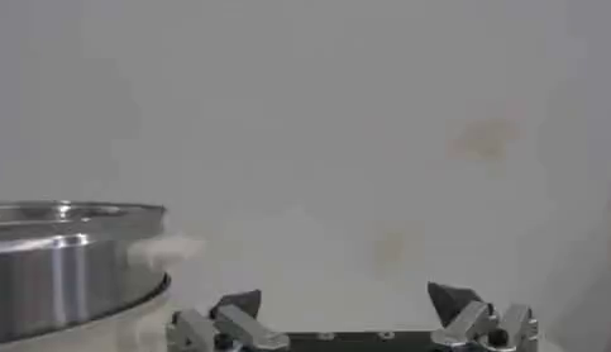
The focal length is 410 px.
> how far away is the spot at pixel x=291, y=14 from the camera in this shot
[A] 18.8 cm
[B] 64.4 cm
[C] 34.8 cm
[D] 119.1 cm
B
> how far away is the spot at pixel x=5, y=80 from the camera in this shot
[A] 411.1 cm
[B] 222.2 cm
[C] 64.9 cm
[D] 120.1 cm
C
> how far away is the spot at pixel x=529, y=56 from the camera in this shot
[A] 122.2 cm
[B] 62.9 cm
B
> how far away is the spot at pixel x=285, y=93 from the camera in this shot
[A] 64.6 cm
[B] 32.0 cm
A
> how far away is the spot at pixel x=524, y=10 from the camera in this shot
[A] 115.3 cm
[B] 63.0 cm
B
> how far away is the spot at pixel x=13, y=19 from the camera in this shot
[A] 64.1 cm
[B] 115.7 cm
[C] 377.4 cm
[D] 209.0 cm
A
